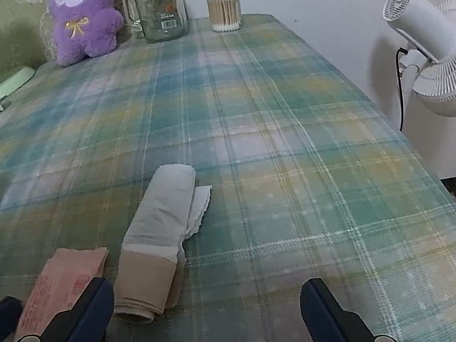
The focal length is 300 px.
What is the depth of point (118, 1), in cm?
44.8
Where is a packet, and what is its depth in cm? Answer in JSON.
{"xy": [69, 279], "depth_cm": 14.4}
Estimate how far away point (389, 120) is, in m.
0.211
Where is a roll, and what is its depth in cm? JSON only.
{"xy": [161, 229], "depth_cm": 15.2}
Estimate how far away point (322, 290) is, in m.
0.098
